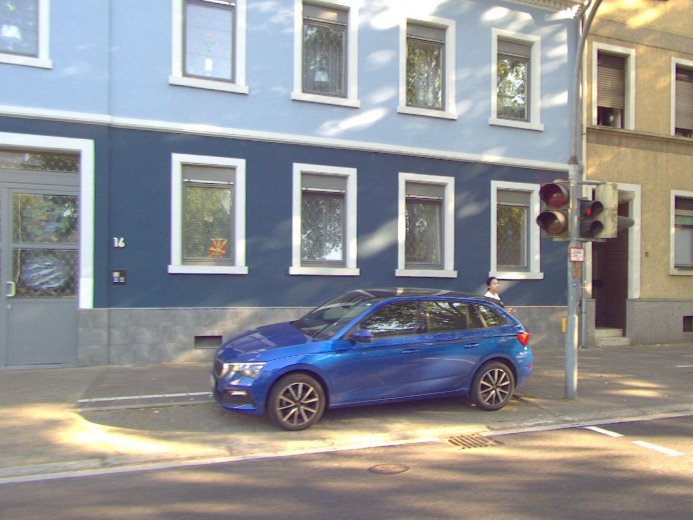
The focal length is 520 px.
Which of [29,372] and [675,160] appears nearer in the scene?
[29,372]

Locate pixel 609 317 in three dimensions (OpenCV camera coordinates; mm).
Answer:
(6898, 1436, 13401)

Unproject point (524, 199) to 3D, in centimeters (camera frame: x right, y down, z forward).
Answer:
(418, -135, 1212)

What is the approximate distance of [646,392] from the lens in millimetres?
7439

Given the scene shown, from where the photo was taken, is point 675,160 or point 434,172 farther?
point 675,160

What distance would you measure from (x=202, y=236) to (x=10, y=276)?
3229mm

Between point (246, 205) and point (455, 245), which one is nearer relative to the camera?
point (246, 205)

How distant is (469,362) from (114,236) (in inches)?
257

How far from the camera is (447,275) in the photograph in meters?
11.3

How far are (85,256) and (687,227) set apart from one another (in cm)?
1451

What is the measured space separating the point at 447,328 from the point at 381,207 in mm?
4775

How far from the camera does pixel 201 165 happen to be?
32.6 feet

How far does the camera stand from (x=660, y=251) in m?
13.2

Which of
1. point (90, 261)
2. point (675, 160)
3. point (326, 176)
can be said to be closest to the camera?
point (90, 261)

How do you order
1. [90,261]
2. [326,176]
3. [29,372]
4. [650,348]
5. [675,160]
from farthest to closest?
[675,160] > [650,348] > [326,176] > [90,261] > [29,372]

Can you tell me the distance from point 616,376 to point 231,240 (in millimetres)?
7236

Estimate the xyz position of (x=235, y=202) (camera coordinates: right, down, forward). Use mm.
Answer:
(-2101, -1035, 9988)

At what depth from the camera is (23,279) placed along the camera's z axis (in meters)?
9.10

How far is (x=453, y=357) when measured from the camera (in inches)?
254

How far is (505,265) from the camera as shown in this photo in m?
11.9

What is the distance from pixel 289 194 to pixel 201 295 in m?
2.51

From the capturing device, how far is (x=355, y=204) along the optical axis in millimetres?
10732

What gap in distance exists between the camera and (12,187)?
9.06m
